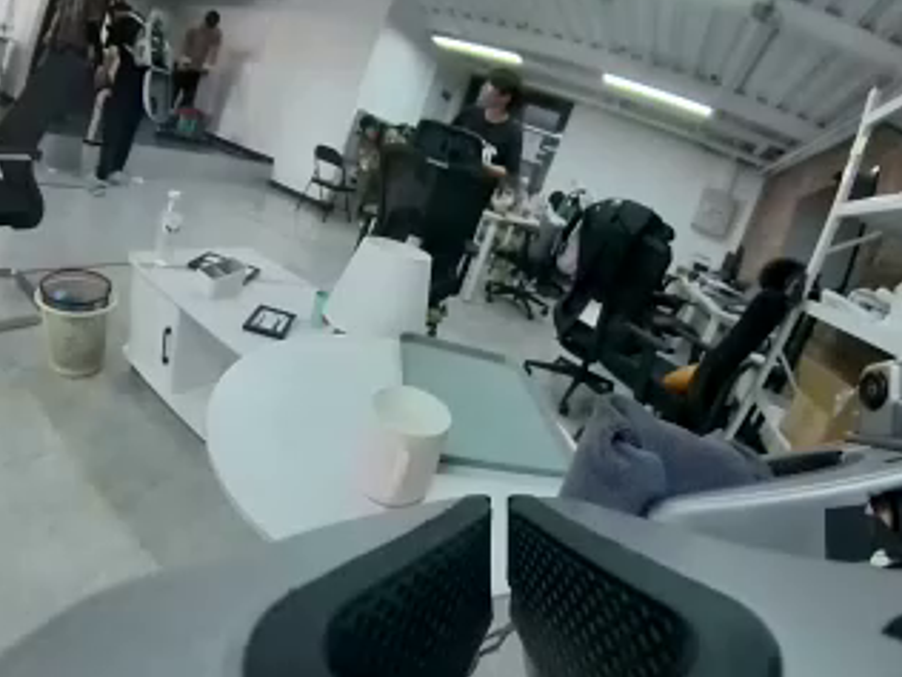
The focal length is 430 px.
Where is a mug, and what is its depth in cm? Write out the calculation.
Position in the image: (406, 447)
Opposite edges: (368, 435), (438, 459)
Size in the image = √((438 - 368)² + (459 - 435)²) = 74 px
True size ≈ 6.7 cm
Depth = focal length · true size / size in the image = 430 · 6.7 / 74 = 38.9 cm
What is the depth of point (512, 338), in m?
3.11
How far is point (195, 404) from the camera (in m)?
1.10
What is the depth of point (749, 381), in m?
1.71
